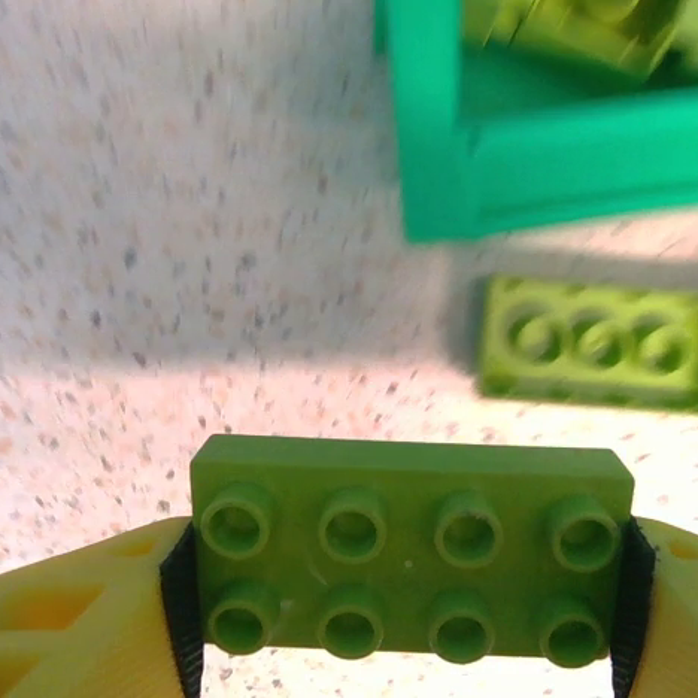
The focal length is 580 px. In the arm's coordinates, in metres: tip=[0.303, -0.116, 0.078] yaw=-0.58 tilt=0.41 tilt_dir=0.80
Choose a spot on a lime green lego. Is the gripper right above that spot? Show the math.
Lime green lego: at (407, 546)
Where the gripper would land: (407, 552)
Offset right in the picture ≈ -0.001 m
Offset up in the picture ≈ 0.004 m
Picture right, in the arm's axes = (cos(yaw), sin(yaw)) = (cos(-0.58), sin(-0.58)) = (0.836, -0.548)
Picture up, in the arm's axes = (-sin(yaw), cos(yaw)) = (0.548, 0.836)
Move = offset right × picture right + offset up × picture up = -0.001 × (0.836, -0.548) + 0.004 × (0.548, 0.836) = (0.001, 0.004) m
New position = tip + move = (0.303, -0.116) + (0.001, 0.004) = (0.304, -0.112) m
Length of the move = √(0.001² + 0.004²) = 0.004 m
Lined up (within 0.02 m)? 0.004 < 0.02, so yes
